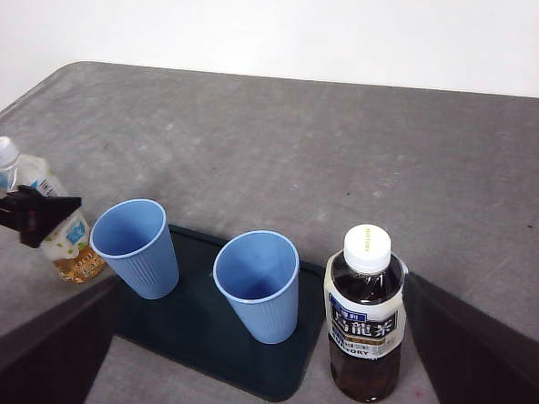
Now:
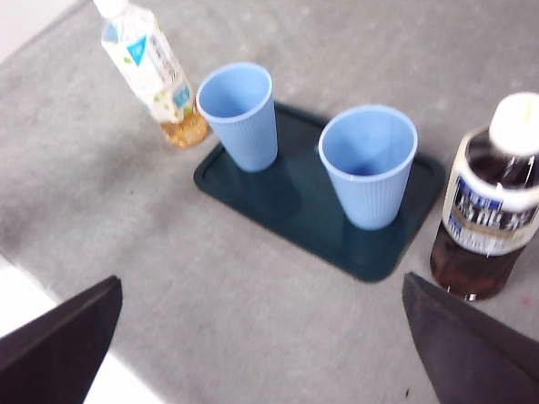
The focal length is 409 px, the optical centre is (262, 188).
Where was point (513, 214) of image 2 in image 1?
[378, 324]
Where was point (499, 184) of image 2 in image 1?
[360, 299]
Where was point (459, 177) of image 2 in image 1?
[330, 295]
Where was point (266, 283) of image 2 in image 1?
out of view
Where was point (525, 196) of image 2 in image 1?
[383, 306]
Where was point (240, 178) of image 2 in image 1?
[141, 309]
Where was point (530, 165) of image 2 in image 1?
[380, 281]
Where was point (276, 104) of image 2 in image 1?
[174, 229]
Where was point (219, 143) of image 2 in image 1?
[117, 276]
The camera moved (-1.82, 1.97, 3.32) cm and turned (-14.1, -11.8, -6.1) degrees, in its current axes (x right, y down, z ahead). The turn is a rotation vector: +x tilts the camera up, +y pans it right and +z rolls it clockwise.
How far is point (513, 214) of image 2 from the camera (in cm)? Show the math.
In image 1: (378, 324)
Lens distortion: small
With the camera's turn undone = (378, 324) rotated by (14.1, 11.8, 6.1) degrees = (456, 241)
Parallax in x = 456 − 513 = -57 px
Pixels from centre = 456 − 262 = 194 px
Depth = (focal length × move right − pixels from centre × move ahead) ÷ parallax = (409 × (-1.82) − 194 × 3.32) ÷ (-57) = (-744.38 − 644.08) ÷ (-57) = -1388.46 ÷ (-57) = 24.4 cm
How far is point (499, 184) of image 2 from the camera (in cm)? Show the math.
In image 1: (360, 299)
Lens distortion: small
With the camera's turn undone = (360, 299) rotated by (14.1, 11.8, 6.1) degrees = (442, 214)
Parallax in x = 442 − 499 = -57 px
Pixels from centre = 442 − 262 = 180 px
Depth = (focal length × move right − pixels from centre × move ahead) ÷ parallax = (409 × (-1.82) − 180 × 3.32) ÷ (-57) = (-744.38 − 597.6) ÷ (-57) = -1341.98 ÷ (-57) = 23.5 cm
